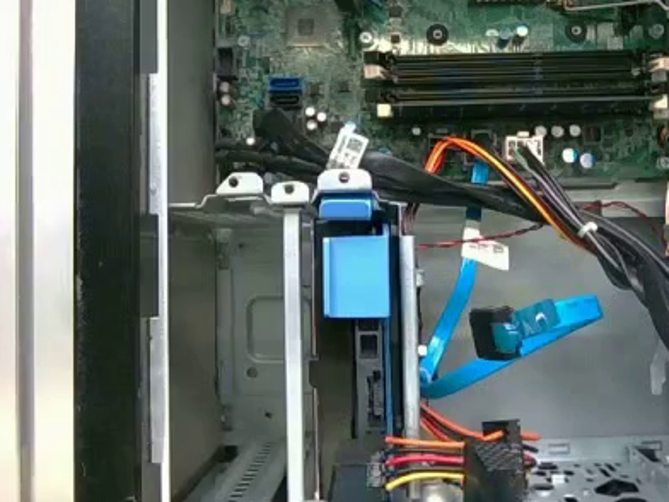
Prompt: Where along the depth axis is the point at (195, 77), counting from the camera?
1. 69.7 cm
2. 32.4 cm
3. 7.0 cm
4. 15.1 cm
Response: 2

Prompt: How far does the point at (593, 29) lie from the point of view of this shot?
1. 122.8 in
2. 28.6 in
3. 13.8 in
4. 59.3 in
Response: 3

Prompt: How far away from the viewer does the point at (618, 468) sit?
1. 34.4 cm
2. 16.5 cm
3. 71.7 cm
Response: 1

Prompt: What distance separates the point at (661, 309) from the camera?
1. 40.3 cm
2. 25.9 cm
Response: 2

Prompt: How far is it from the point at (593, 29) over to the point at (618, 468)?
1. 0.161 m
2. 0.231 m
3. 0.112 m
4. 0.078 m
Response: 2

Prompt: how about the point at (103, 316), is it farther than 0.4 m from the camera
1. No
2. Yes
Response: 1

